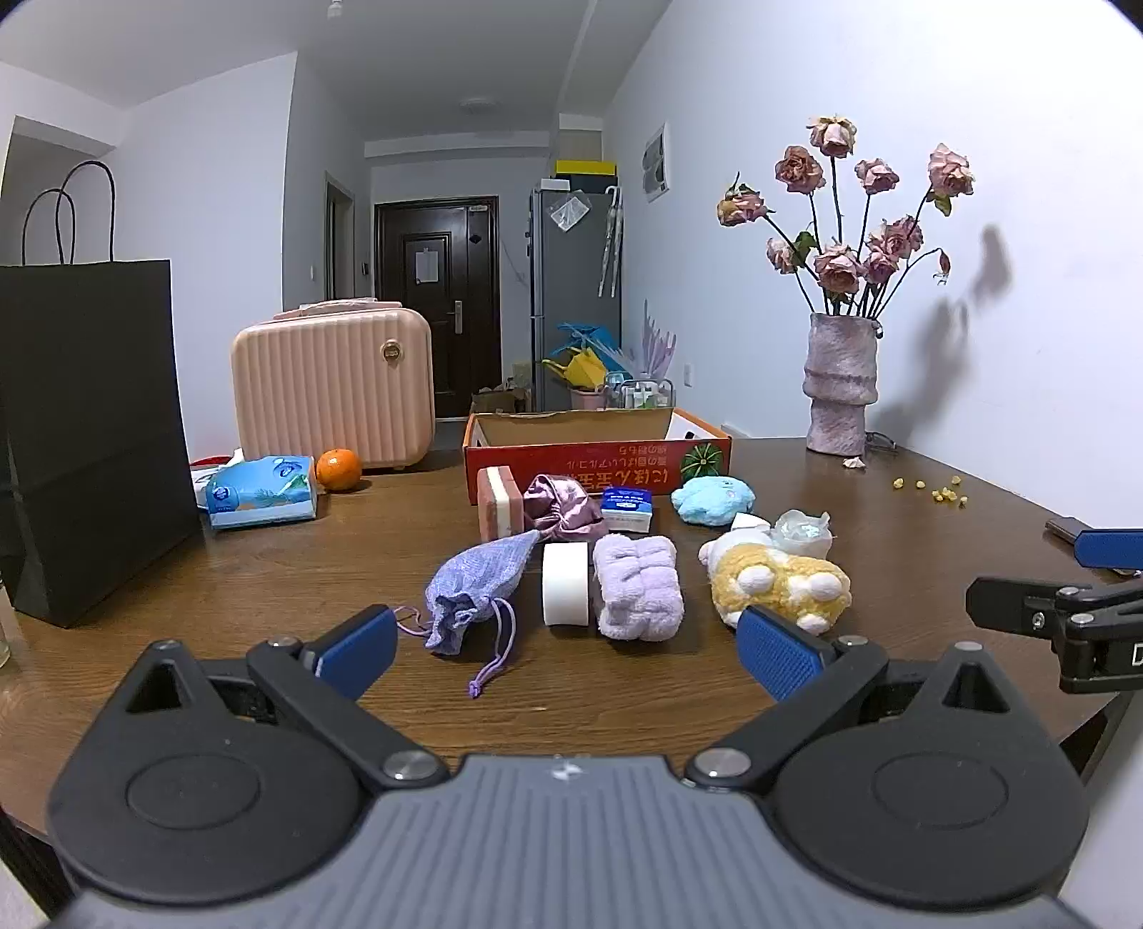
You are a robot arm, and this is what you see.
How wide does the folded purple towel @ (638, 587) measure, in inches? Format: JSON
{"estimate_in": 2}
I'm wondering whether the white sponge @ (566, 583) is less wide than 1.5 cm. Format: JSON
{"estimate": false}
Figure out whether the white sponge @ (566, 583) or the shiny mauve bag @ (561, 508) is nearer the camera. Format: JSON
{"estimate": "white sponge"}
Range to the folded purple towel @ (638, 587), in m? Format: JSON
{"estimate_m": 0.34}
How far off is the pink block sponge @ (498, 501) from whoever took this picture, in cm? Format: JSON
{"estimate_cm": 44}
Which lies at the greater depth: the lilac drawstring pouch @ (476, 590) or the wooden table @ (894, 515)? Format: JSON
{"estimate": "wooden table"}
